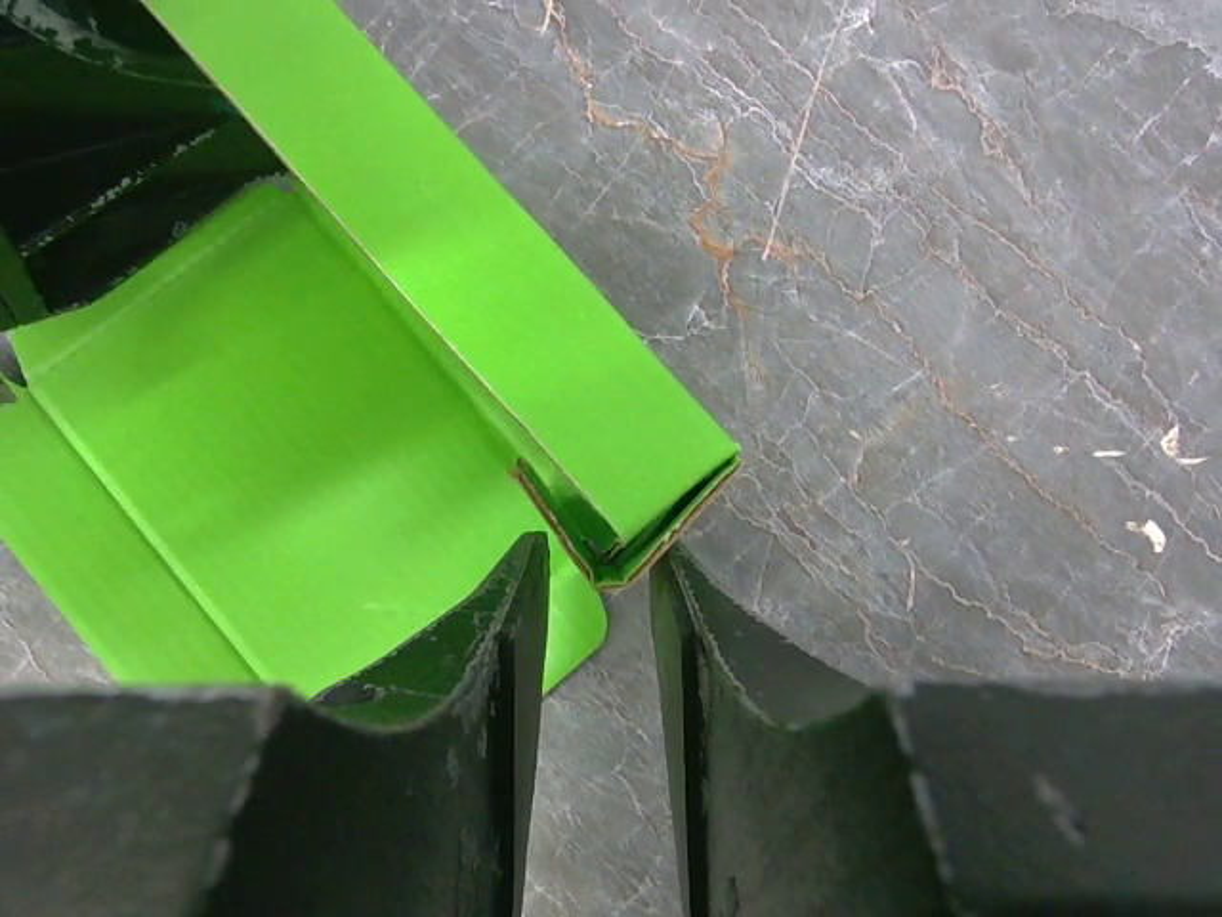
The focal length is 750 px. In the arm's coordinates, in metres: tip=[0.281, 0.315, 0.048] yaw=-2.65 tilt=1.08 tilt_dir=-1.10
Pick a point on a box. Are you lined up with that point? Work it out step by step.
Box: at (291, 438)
Spot straight below the gripper: (596, 551)
Offset right in the picture ≈ -0.074 m
Offset up in the picture ≈ 0.031 m
Picture right, in the arm's axes = (cos(yaw), sin(yaw)) = (cos(-2.65), sin(-2.65)) = (-0.882, -0.472)
Picture up, in the arm's axes = (-sin(yaw), cos(yaw)) = (0.472, -0.882)
Move = offset right · picture right + offset up · picture up = -0.074 · (-0.882, -0.472) + 0.031 · (0.472, -0.882) = (0.080, 0.008) m
Target = tip + move = (0.281, 0.315) + (0.080, 0.008) = (0.361, 0.323) m
Length of the move = √(0.080² + 0.008²) = 0.080 m
Lined up (within 0.02 m)? 0.080 ≥ 0.02, so no
